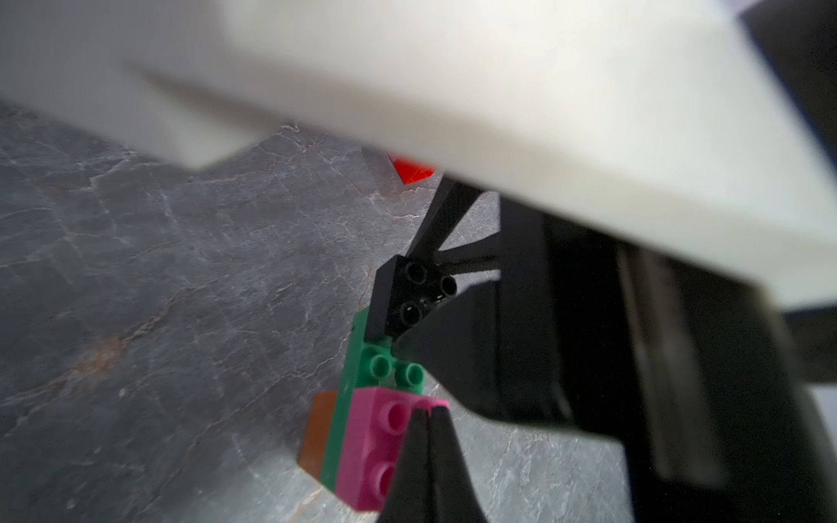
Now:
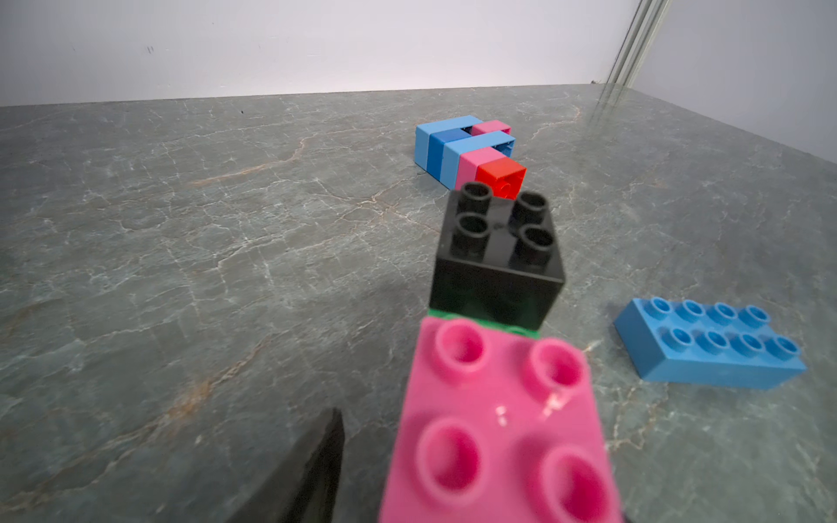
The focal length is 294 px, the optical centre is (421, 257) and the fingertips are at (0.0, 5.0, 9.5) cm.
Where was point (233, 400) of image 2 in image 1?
[153, 356]
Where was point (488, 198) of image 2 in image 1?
[423, 284]
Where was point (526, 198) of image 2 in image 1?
[445, 286]
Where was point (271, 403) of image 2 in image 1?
[195, 359]
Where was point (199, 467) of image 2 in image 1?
[130, 415]
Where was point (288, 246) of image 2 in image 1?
[190, 173]
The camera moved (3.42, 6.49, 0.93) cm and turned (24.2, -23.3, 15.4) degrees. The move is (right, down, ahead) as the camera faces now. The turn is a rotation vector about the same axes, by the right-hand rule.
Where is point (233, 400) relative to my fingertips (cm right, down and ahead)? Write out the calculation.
Same point in image 1: (153, 356)
Lens distortion: small
Corrected for the turn = (153, 356) rotated by (-24.2, 23.3, -15.4) degrees = (326, 539)
Parallax in y = 539 − 400 = 139 px
Pixels from centre = 539 − 257 = 282 px
Depth = (focal length × move down − pixels from centre × move ahead) ÷ parallax = (294 × 6.49 − 282 × 0.93) ÷ 139 = (1908.06 − 262.26) ÷ 139 = 1645.8 ÷ 139 = 11.8 cm
Right of the camera ≈ -7.5 cm
Down from the camera ≈ 5.4 cm
From the fingertips = (right, down, depth) − fingertips = (-7.5, 5.4, 11.8) − (0.0, 5.0, 9.5) = (-7.5, 0.4, 2.3) cm
Between the fingers? no
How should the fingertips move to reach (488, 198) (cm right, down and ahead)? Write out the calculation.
Same point in image 1: (423, 284)
Lens distortion: small
Corrected for the turn = (423, 284) rotated by (-24.2, 23.3, -15.4) degrees = (590, 413)
Parallax in y = 413 − 198 = 215 px
Pixels from centre = 413 − 257 = 156 px
Depth = (focal length × move down − pixels from centre × move ahead) ÷ parallax = (294 × 6.49 − 156 × 0.93) ÷ 215 = (1908.06 − 145.08) ÷ 215 = 1762.98 ÷ 215 = 8.2 cm
Right of the camera = (x − centre x) × depth ÷ focal length = (488 − 421) × 8.2 ÷ 294 = 1.9 cm
Down from the camera = (y − centre y) × depth ÷ focal length = (198 − 257) × 8.2 ÷ 294 = -1.6 cm
From the fingertips = (right, down, depth) − fingertips = (1.9, -1.6, 8.2) − (0.0, 5.0, 9.5) = (1.9, -6.6, -1.3) cm
Between the fingers? no
